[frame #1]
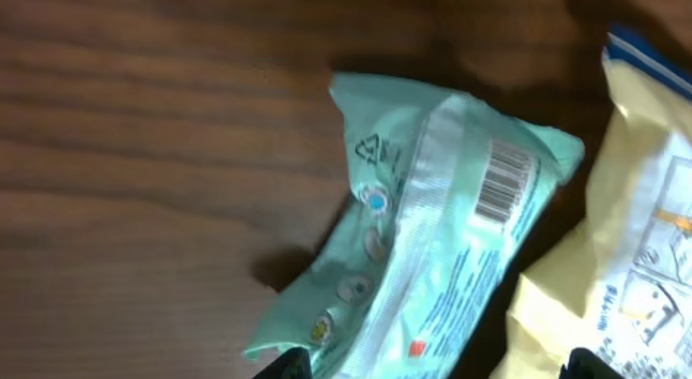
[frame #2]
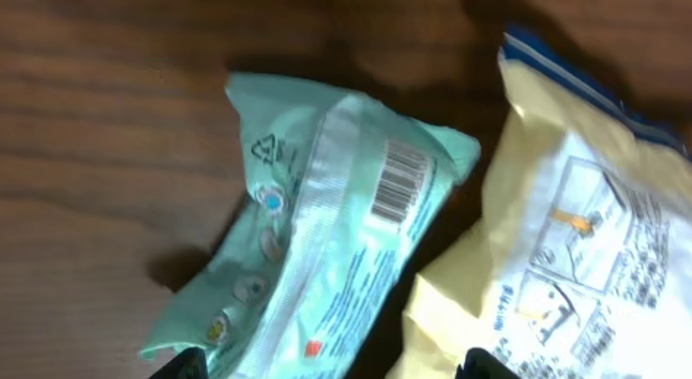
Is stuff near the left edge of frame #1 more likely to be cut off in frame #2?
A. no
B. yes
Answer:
B.
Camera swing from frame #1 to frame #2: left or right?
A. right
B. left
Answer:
A.
